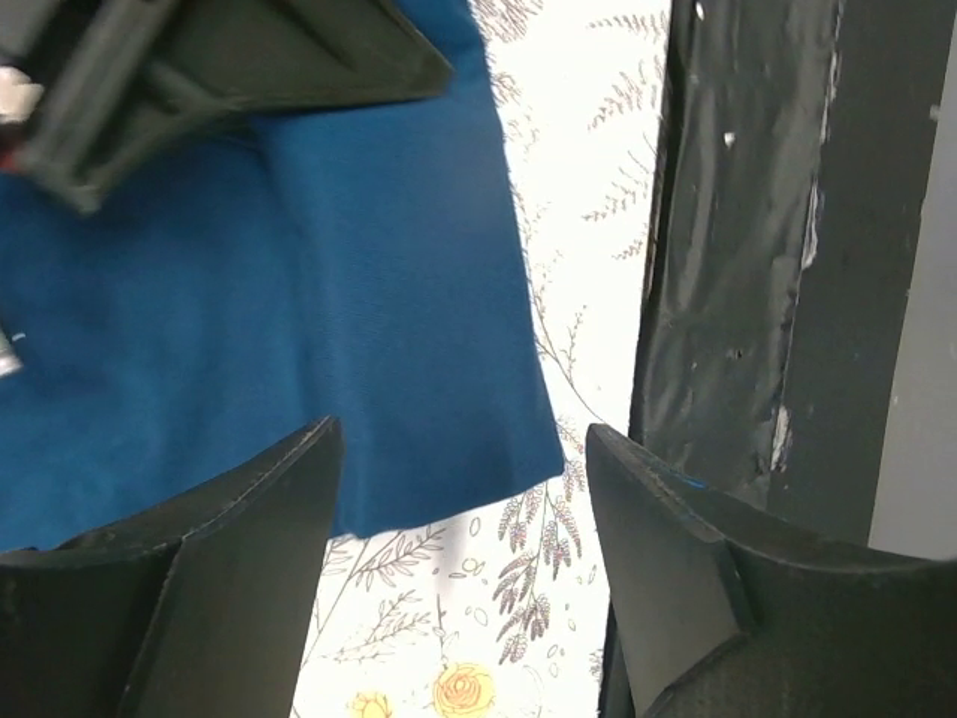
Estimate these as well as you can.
Along where the gripper points, the separation between its tips and the blue cloth near 320,269 is 0.055 m.
The left/right gap between the gripper fingers and the blue cloth near 320,269 measures 0.044 m to the left.
